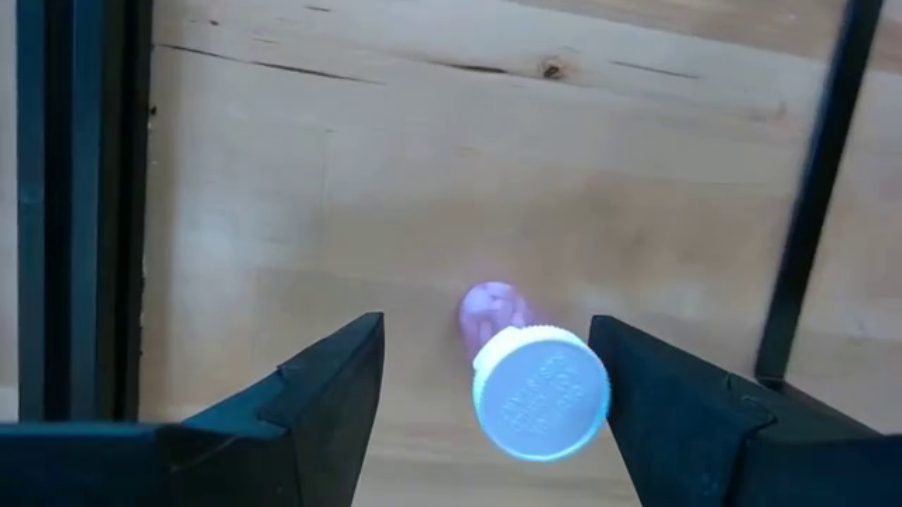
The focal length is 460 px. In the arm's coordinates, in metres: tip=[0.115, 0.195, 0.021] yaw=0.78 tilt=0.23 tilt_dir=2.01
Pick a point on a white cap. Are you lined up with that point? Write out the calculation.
White cap: pixel (540, 380)
Going straight down, the gripper lands at: (496, 336)
Error right in the picture ~ 0.004 m
Error up in the picture ~ -0.001 m
Picture right, in the arm's axes = (cos(yaw), sin(yaw)) = (cos(0.78), sin(0.78)) = (0.711, 0.703)
Picture up, in the arm's axes = (-sin(yaw), cos(yaw)) = (-0.703, 0.711)
Move = error right * picture right + error up * picture up = 0.004 * (0.711, 0.703) + (-0.001) * (-0.703, 0.711) = (0.004, 0.002) m
New position = tip + move = (0.115, 0.195) + (0.004, 0.002) = (0.119, 0.197) m
Distance to move = sqrt(0.004**2 + 0.002**2) = 0.004 m
Lined up (within 0.02 m)? 0.004 < 0.02, so yes
